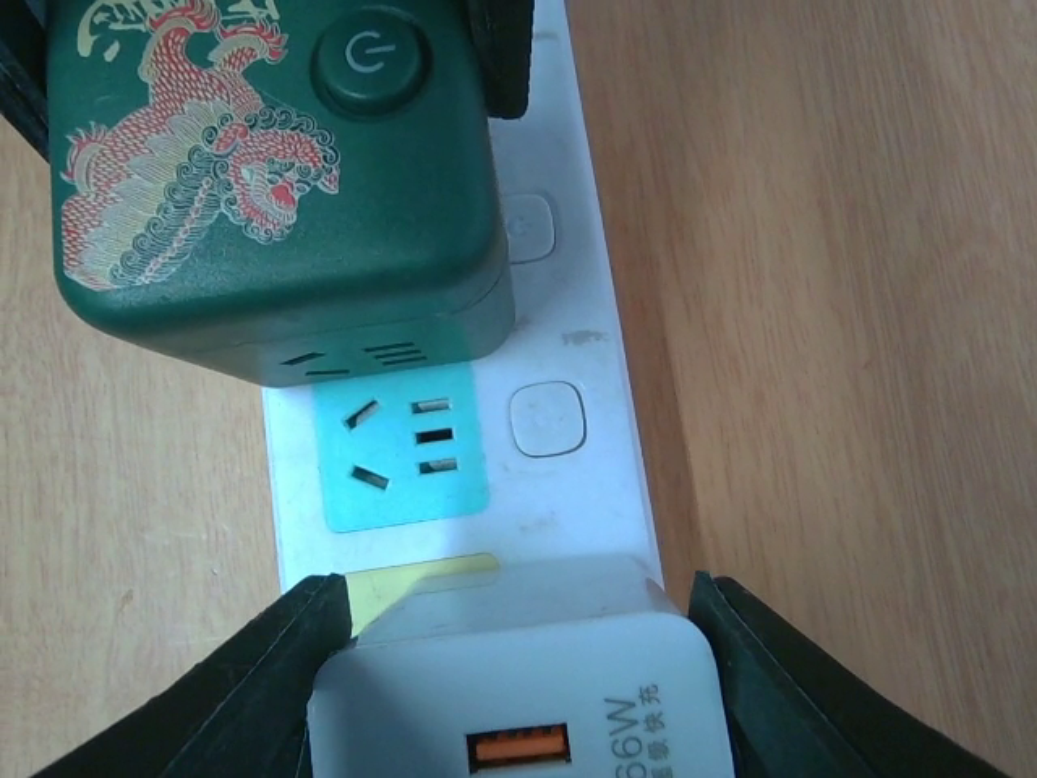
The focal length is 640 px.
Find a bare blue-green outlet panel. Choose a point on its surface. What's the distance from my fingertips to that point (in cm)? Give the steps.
Where the fingertips would meet: pixel (518, 610), depth ≈ 9.5 cm
Bare blue-green outlet panel: pixel (405, 446), depth ≈ 13.2 cm
Forward = object depth - fingertip depth = 13.2 - 9.5 = 3.7 cm
Right of the fingertips ≈ -2.3 cm
Down from the fingertips ≈ -2.1 cm
Distance = √(forward² + right² + down²) = √(3.7² + (-2.3)² + (-2.1)²) = 4.8 cm
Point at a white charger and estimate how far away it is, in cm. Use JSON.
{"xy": [519, 707], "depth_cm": 7.6}
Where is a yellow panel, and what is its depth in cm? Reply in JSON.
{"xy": [379, 589], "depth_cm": 12.8}
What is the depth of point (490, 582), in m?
0.113
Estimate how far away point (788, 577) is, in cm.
15.8
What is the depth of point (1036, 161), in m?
0.172
